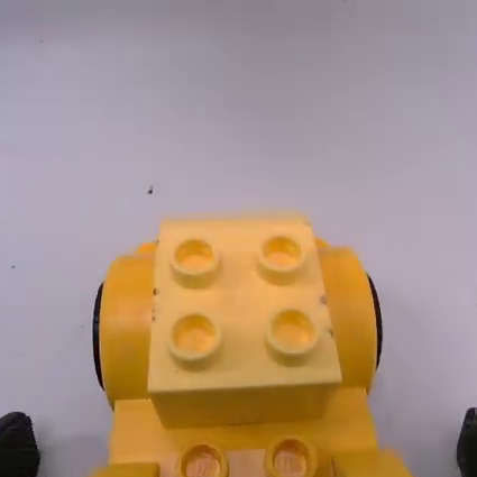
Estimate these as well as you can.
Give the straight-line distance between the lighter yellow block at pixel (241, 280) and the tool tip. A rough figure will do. 0.04 m
